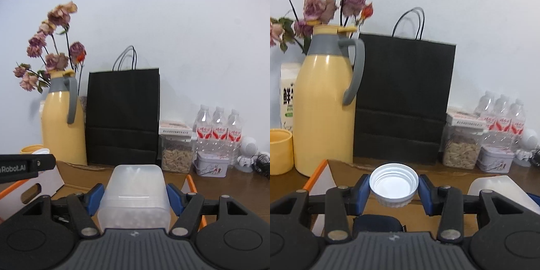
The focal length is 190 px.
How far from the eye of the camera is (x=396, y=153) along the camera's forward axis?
0.516m

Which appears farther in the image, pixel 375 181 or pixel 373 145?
pixel 373 145

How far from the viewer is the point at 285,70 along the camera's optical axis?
389 mm

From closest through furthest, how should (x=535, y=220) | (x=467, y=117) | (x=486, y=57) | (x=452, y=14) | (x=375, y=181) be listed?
1. (x=535, y=220)
2. (x=375, y=181)
3. (x=467, y=117)
4. (x=452, y=14)
5. (x=486, y=57)

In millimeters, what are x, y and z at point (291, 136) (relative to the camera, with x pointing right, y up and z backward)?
(-245, -4, -364)

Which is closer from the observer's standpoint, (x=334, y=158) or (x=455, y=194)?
(x=455, y=194)

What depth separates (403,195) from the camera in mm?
139

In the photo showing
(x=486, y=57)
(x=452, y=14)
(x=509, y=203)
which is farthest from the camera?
(x=486, y=57)

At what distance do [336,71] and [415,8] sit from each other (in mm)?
356

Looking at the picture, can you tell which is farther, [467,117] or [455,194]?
[467,117]

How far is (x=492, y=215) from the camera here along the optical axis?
0.238ft

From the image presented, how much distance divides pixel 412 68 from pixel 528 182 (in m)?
0.472

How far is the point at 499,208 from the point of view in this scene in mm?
86

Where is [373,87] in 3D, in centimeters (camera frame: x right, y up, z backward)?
(-7.9, 12.0, -47.4)

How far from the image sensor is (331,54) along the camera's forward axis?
0.325 meters

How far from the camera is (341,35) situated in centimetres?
32.4

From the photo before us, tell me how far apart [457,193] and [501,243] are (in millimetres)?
47

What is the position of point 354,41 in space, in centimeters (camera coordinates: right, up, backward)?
(-8.9, 16.6, -30.4)

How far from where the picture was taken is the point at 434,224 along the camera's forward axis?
299 mm

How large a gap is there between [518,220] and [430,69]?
0.443 m

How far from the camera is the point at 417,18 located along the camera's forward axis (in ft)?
1.684

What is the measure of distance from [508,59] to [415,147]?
1.456 ft

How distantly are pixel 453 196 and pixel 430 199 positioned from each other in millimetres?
16
